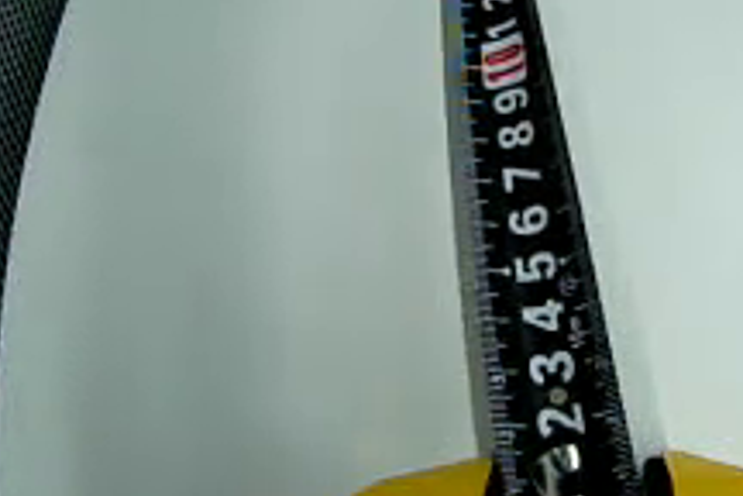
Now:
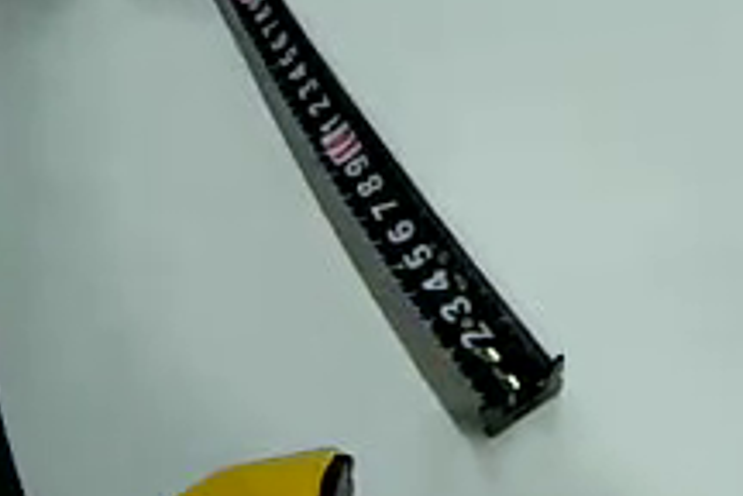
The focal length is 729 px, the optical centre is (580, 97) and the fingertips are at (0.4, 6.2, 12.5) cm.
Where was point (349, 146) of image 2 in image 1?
[511, 68]
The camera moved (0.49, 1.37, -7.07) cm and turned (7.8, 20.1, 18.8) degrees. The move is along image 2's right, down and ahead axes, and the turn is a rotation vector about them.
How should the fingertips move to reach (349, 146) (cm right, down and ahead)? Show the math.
In image 1: (511, 68)
Lens distortion: too large to triangulate
Estimated depth ≈ 21.9 cm
Right of the camera ≈ -7.2 cm
Down from the camera ≈ 1.5 cm
Offset = (right, down, depth) - fingertips = (-7.2, 1.5, 21.9) - (0.4, 6.2, 12.5) = (-7.6, -4.7, 9.4) cm
Between the fingers? no
